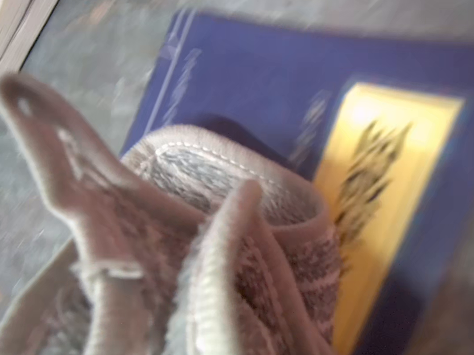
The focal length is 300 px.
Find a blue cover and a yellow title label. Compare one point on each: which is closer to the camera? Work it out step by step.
Blue cover: at (240, 80), depth: about 12.6 cm
Yellow title label: at (392, 126), depth: about 9.9 cm
Comparison: 9.9 < 12.6
Closer to the camera: yellow title label
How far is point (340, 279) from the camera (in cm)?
10.0
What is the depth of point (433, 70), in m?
0.096
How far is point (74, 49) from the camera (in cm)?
18.2
